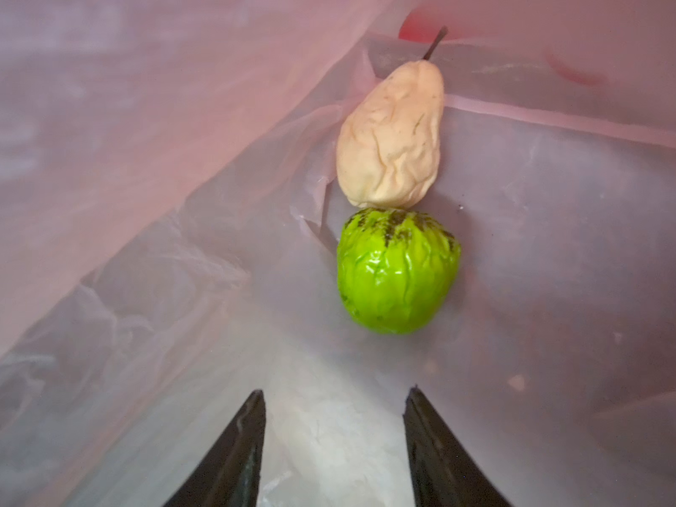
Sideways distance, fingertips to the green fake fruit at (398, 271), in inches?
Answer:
1.4 right
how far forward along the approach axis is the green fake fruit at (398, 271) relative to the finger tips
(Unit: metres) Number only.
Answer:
0.065
